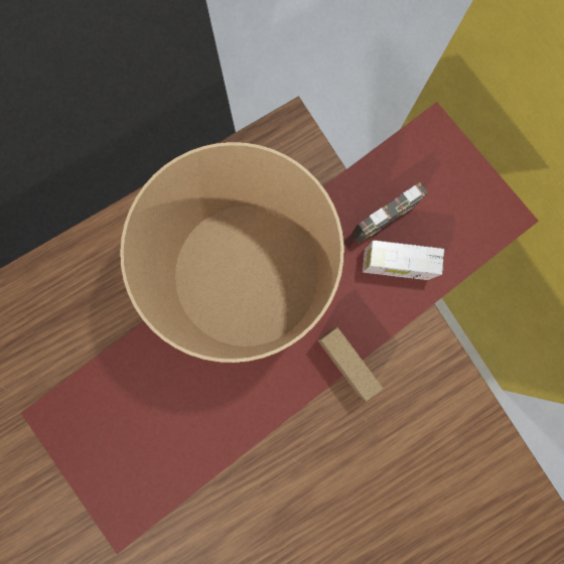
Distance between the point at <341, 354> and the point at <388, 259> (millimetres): 126
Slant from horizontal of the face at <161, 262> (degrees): 86
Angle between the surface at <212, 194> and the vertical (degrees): 4
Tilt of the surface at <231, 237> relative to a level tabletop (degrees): 0
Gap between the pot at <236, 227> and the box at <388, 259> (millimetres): 51
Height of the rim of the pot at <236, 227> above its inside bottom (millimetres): 174
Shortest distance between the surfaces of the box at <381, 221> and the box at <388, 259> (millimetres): 10
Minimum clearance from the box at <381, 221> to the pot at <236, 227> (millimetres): 48
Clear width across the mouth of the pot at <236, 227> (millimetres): 203
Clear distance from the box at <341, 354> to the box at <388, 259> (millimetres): 83
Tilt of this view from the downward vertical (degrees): 7
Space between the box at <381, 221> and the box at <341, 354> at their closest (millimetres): 116
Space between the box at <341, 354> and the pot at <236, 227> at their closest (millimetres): 24
